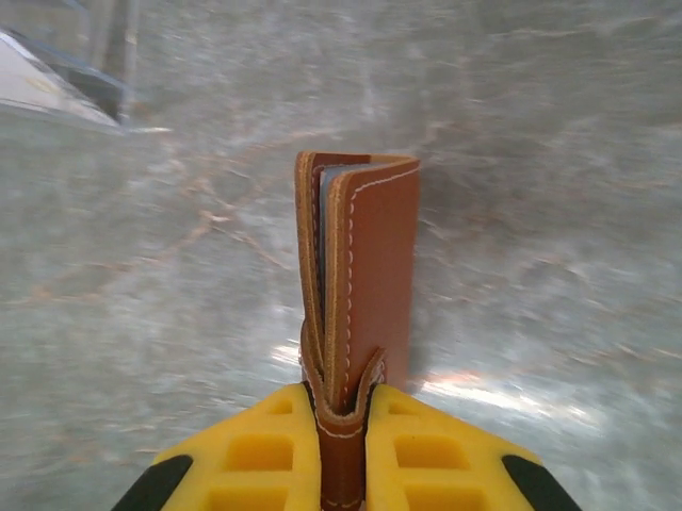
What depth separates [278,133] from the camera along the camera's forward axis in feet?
0.563

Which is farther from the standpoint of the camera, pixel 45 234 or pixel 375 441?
pixel 45 234

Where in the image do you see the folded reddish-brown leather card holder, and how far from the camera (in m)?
(373, 277), 0.092 m

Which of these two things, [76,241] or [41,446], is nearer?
[76,241]

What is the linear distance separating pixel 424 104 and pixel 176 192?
0.118 meters

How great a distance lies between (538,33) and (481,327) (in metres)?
0.104

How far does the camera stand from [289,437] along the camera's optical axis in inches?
2.75

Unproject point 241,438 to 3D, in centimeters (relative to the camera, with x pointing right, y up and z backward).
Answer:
(-1.7, -3.1, -6.9)

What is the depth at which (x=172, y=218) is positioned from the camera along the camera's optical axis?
196 millimetres

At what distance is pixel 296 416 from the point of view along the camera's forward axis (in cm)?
7.6

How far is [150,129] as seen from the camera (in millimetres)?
191

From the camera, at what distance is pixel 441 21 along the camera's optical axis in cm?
14.5

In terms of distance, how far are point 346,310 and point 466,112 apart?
102 millimetres

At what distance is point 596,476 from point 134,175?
0.765ft

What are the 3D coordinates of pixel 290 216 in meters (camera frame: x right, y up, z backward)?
(-0.023, 0.015, -0.176)

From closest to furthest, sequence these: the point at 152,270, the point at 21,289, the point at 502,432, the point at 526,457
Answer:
the point at 526,457 < the point at 502,432 < the point at 152,270 < the point at 21,289

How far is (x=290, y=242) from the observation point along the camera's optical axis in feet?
0.584

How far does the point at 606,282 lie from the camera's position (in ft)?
0.467
